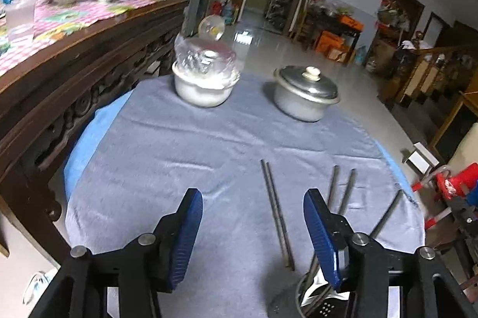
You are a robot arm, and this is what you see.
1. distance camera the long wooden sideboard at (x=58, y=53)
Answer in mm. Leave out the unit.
274
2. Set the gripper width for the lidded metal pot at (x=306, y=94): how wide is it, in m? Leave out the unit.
0.206
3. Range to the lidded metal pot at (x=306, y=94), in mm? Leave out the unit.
645
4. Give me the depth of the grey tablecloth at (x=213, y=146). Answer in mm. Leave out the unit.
517
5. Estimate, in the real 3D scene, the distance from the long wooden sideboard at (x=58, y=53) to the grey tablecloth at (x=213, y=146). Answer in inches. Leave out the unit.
14.5
